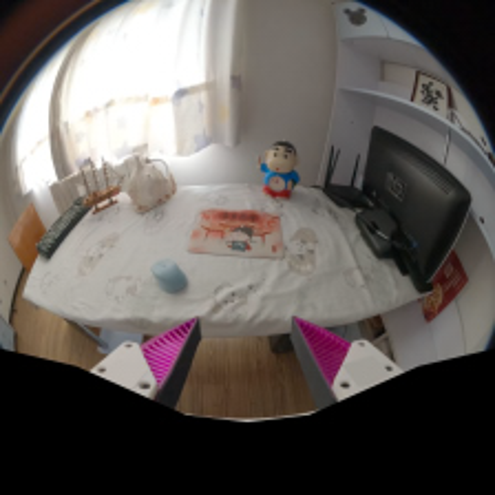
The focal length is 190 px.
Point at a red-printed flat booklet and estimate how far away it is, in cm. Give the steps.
Location: (237, 230)
Edge pixels: (194, 231), (282, 235)
Size in the image = √((282 - 194)² + (235 - 231)²) = 88 px
Physical size ≈ 26.4 cm
Distance from the camera = focal length · physical size / size in the image = 190 · 26.4 / 88 = 57.0 cm
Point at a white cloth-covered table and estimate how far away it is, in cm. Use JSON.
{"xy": [133, 283], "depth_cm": 41.0}
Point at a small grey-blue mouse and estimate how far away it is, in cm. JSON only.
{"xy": [171, 279], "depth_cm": 40.0}
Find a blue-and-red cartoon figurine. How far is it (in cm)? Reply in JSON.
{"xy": [279, 169], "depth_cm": 62.0}
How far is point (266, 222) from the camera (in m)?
0.614
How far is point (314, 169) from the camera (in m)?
0.961
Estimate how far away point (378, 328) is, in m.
0.585
